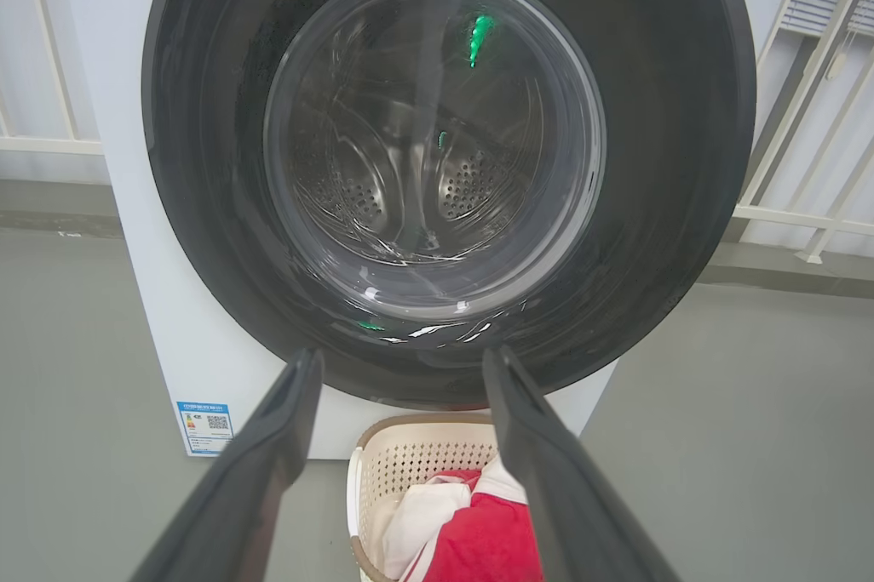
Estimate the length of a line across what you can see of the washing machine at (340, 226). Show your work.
Physical span ≈ 60.6 cm
Endpoints: (123, 226), (724, 226)
Span in the image = 724 - 123 = 601 px
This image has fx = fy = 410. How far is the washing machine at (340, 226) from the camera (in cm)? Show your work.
Distance = focal length × physical span / span in the image = 410 × 60.6 / 601 = 41.3 cm
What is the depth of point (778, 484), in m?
0.809
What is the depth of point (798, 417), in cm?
102.9
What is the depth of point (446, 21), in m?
0.357
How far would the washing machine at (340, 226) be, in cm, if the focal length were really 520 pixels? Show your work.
Distance = focal length × physical span / span in the image = 520 × 60.6 / 601 = 52.4 cm
